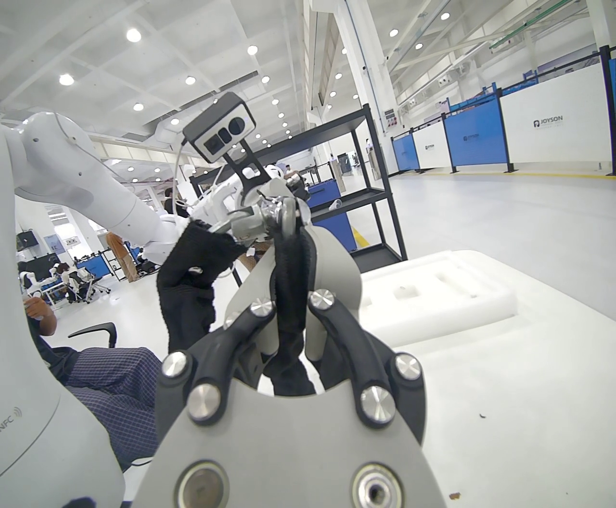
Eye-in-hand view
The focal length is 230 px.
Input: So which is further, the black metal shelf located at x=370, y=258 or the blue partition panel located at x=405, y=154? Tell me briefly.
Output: The blue partition panel, I'd say.
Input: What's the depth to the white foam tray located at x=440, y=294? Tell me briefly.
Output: It's roughly 0.416 metres from the lens.
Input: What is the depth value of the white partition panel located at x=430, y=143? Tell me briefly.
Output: It's roughly 4.178 metres from the lens.
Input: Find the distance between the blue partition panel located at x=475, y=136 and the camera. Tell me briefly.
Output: 3.258 metres, roughly.
